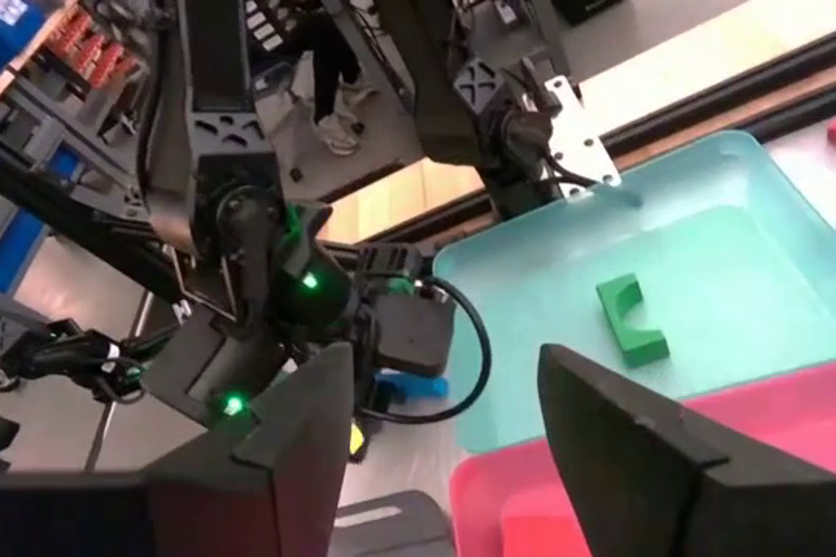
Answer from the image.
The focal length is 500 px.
If the end effector travels 35 cm straight along where it's pointed, does it stop short of the green arch at x=629, y=316? Nope.
Should you shift left or right to be lined up with the green arch at x=629, y=316? Right.
